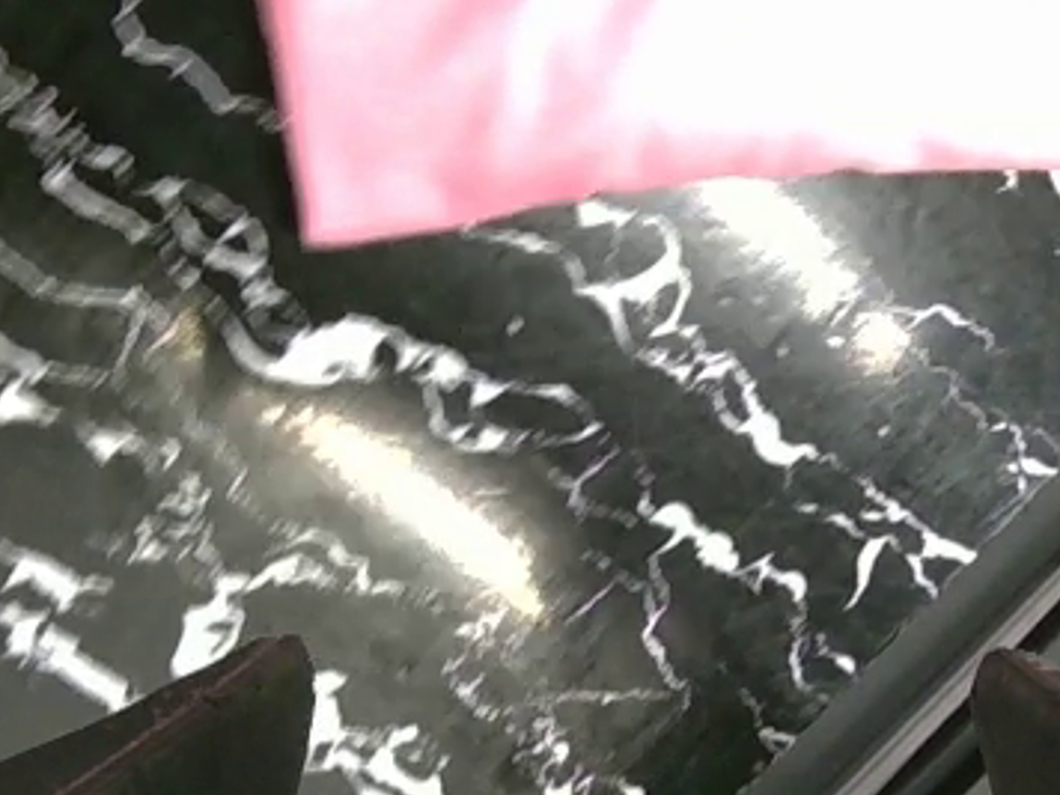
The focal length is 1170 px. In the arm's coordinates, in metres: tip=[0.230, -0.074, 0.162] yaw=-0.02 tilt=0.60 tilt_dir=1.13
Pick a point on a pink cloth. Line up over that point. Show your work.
Pink cloth: pixel (531, 1)
Where the gripper would land: (484, 413)
Gap right in the picture: about 0.007 m
Gap up in the picture: about 0.092 m
Picture right, in the arm's axes = (cos(yaw), sin(yaw)) = (cos(-0.02), sin(-0.02)) = (1.000, -0.020)
Picture up, in the arm's axes = (-sin(yaw), cos(yaw)) = (0.020, 1.000)
Move = gap right * picture right + gap up * picture up = 0.007 * (1.000, -0.020) + 0.092 * (0.020, 1.000) = (0.009, 0.092) m
Goal = tip + move = (0.230, -0.074) + (0.009, 0.092) = (0.239, 0.018) m
Length of the move = sqrt(0.009^2 + 0.092^2) = 0.092 m
Already lined up (within 0.02 m)? 0.092 >= 0.02, so no
